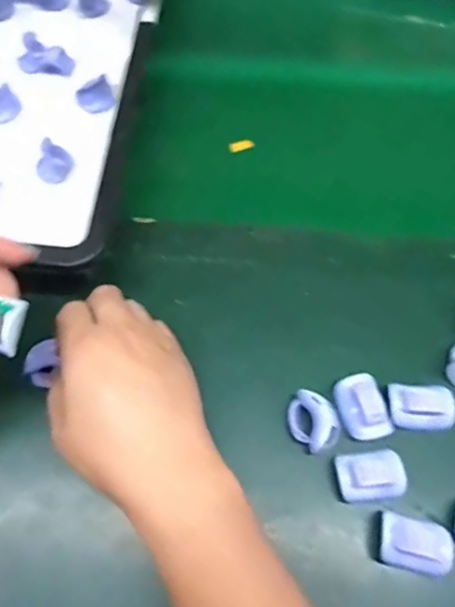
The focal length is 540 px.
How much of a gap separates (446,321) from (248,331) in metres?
0.153

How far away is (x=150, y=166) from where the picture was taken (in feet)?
2.258

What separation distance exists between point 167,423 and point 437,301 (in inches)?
9.85

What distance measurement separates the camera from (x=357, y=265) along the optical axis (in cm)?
45.6

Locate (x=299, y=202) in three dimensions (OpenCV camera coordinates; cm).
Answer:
(10.1, -14.5, 76.8)

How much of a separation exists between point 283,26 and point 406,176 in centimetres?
26.7

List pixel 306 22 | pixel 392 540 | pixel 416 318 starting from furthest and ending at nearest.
1. pixel 306 22
2. pixel 416 318
3. pixel 392 540

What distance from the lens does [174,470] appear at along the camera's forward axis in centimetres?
31.3

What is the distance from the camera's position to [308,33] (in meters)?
0.685

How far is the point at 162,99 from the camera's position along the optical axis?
25.85 inches

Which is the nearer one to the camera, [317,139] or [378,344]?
[378,344]

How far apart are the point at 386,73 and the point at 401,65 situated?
0.85 inches

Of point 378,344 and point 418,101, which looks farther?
point 418,101

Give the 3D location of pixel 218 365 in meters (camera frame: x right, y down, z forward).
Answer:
(-0.008, 0.048, 0.459)

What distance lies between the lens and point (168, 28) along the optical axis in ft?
2.020

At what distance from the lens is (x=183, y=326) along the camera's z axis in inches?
17.92

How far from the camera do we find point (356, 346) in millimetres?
456

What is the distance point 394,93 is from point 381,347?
432mm

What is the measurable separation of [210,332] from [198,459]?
0.155 metres

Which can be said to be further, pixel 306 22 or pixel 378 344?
pixel 306 22

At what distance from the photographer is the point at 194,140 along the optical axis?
0.702m

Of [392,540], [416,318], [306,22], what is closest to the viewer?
[392,540]

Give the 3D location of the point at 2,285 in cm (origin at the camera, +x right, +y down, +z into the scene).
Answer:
(-14.3, -1.2, 33.8)
